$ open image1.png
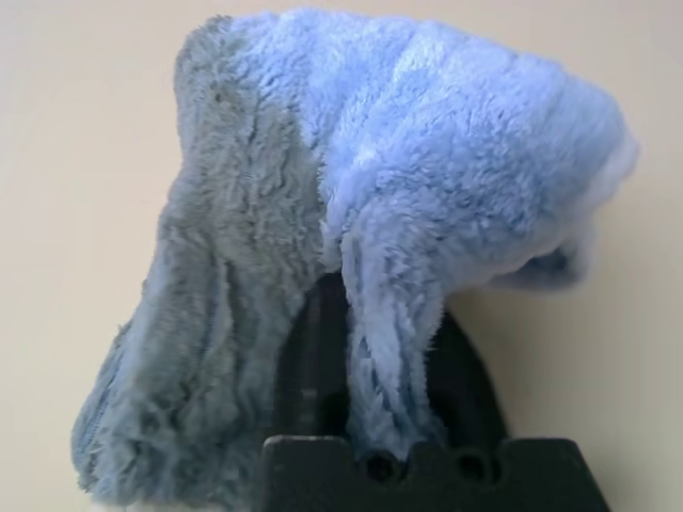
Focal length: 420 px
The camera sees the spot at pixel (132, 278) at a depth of 141 mm.
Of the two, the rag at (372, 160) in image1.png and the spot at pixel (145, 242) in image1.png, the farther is the spot at pixel (145, 242) in image1.png.
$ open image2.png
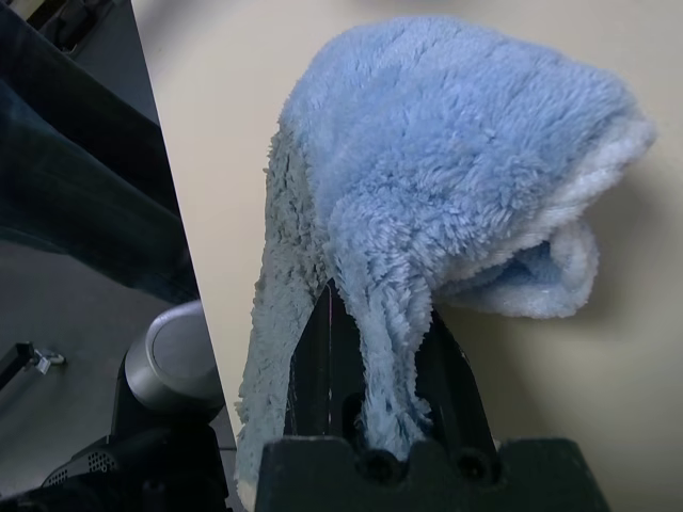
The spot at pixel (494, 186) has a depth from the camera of 80 mm.
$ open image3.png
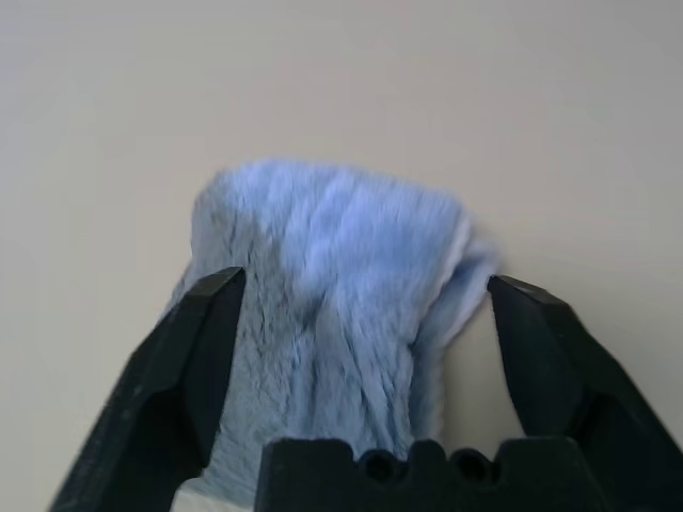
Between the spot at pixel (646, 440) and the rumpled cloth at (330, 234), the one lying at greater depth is the rumpled cloth at (330, 234).
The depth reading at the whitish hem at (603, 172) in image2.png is 80 mm.
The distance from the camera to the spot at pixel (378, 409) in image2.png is 73 mm.
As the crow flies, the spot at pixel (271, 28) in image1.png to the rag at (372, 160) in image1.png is 48 mm.
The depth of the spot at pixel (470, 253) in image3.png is 169 mm.
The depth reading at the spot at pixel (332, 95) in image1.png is 100 mm.
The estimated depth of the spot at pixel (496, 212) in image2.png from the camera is 81 mm.
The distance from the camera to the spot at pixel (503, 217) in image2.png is 82 mm.
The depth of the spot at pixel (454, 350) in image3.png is 175 mm.
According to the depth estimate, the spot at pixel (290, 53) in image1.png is 104 mm from the camera.
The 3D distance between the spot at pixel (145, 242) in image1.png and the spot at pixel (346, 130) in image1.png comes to 86 mm.
